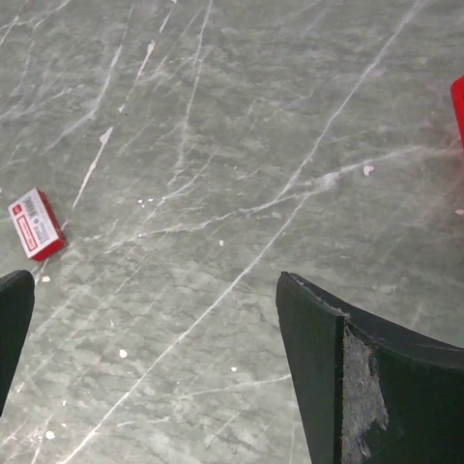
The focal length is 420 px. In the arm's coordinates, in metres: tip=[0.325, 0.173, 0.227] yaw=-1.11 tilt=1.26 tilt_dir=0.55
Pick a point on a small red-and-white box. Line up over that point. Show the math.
Small red-and-white box: pixel (30, 212)
Going straight down, the gripper lands at: (237, 347)
Offset right in the image ≈ -0.202 m
Offset up in the image ≈ 0.139 m
Image right, in the arm's axes = (cos(yaw), sin(yaw)) = (cos(-1.11), sin(-1.11)) = (0.445, -0.896)
Image up, in the arm's axes = (-sin(yaw), cos(yaw)) = (0.896, 0.445)
Move = offset right × image right + offset up × image up = -0.202 × (0.445, -0.896) + 0.139 × (0.896, 0.445) = (0.035, 0.243) m
New position = tip + move = (0.325, 0.173) + (0.035, 0.243) = (0.360, 0.416) m
Length of the move = √(0.035² + 0.243²) = 0.246 m
Already lined up (within 0.02 m)? 0.246 ≥ 0.02, so no
